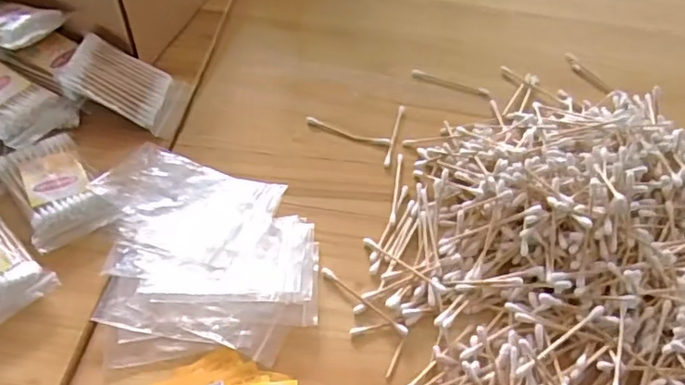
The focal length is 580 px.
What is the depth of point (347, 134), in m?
0.475
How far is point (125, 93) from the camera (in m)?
0.453
